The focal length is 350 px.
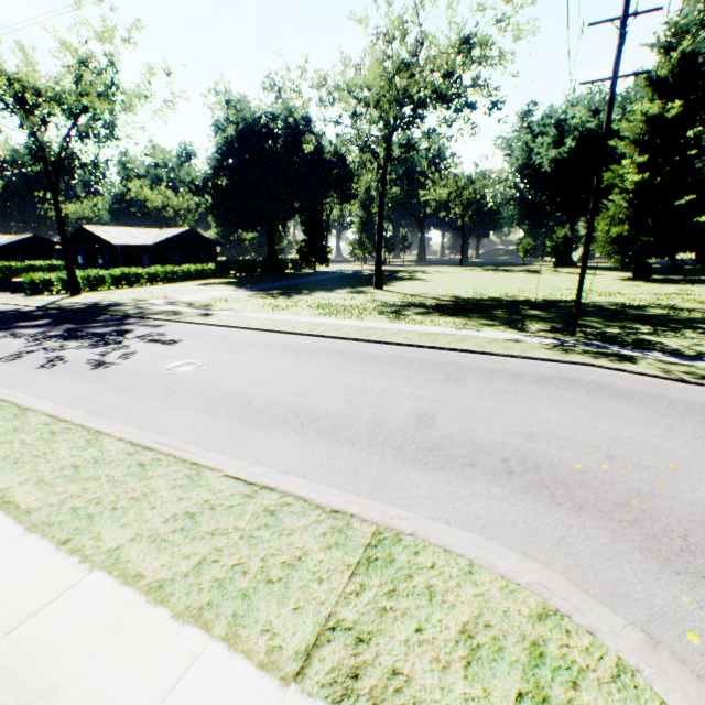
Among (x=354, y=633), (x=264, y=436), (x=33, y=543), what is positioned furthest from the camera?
(x=264, y=436)

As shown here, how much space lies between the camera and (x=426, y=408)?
8047 millimetres

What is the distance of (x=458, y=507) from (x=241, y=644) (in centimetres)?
309

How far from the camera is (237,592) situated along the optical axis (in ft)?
12.0

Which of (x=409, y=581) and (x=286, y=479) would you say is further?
(x=286, y=479)

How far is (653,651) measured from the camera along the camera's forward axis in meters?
3.14

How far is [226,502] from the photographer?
16.3 feet

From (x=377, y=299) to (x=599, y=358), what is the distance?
653 inches

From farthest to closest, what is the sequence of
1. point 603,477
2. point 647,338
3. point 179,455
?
point 647,338, point 179,455, point 603,477

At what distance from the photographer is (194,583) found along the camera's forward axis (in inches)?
148

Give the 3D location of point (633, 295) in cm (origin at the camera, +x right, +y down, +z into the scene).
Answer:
(2067, -417, 2589)

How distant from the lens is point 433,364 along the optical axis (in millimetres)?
11148

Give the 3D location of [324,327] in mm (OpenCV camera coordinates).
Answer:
(-1284, -1133, 16109)

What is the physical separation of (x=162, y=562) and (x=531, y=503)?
188 inches

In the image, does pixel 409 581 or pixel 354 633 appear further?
pixel 409 581

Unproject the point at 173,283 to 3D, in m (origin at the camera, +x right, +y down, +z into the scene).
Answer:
(-20.98, -8.07, 41.31)

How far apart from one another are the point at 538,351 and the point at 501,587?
9825 millimetres

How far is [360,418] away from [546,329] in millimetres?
11790

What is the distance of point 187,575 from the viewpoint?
3846 millimetres

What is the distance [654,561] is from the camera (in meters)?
4.04

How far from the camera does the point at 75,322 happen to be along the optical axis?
18.8 meters

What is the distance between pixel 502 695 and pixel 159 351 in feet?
43.8
